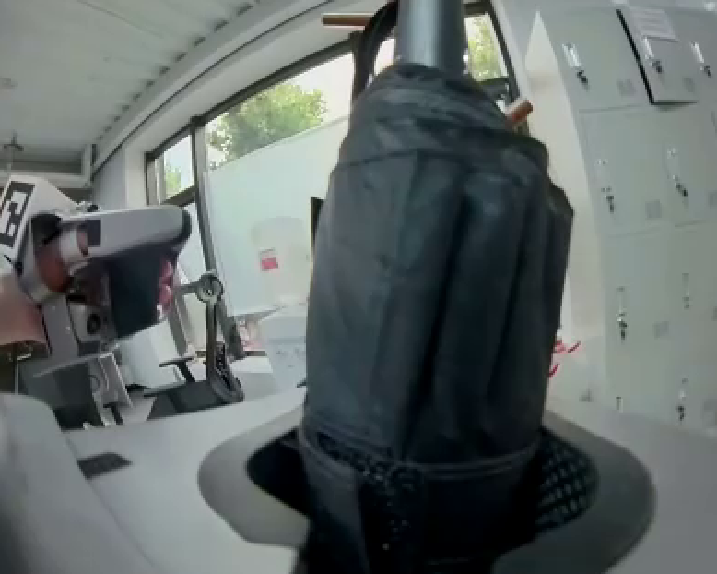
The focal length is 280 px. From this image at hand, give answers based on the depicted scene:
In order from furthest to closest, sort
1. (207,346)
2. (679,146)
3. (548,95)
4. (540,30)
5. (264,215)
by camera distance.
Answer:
(264,215) → (207,346) → (548,95) → (540,30) → (679,146)

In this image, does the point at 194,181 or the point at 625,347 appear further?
the point at 194,181

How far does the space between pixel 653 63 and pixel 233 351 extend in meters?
3.220

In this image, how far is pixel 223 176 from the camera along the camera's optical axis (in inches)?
89.45

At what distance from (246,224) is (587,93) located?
7.754 ft

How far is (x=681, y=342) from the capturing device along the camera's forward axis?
61.6cm

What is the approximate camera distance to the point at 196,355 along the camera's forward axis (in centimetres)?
247.5

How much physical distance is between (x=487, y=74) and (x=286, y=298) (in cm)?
182.0

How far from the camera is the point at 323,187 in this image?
6.197ft

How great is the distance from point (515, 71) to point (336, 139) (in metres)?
1.233

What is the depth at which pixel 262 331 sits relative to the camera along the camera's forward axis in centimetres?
148.1

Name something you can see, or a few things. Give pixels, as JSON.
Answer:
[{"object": "umbrella", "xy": [435, 253]}]

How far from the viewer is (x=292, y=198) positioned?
79.39 inches

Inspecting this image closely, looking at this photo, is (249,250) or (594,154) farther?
(249,250)

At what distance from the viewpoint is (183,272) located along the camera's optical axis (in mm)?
2822

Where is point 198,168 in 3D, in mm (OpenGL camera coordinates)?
(-1474, 992, -2298)

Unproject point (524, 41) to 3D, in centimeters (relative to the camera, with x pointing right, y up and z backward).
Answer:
(78.4, 125.6, -92.3)

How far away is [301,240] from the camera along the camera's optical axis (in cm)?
146.1
